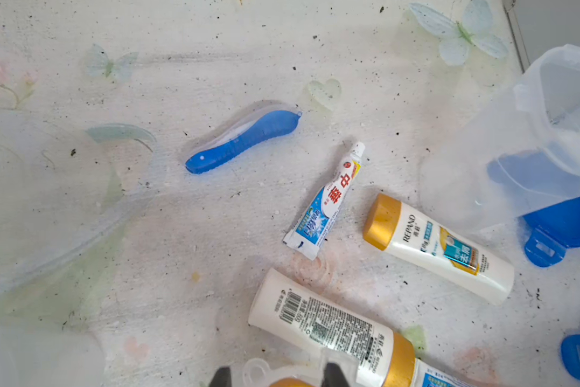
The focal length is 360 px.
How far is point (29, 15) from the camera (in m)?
0.320
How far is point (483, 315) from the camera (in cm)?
29.2
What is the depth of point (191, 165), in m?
0.284
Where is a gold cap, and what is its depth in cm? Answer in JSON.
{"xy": [383, 218], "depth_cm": 28.4}
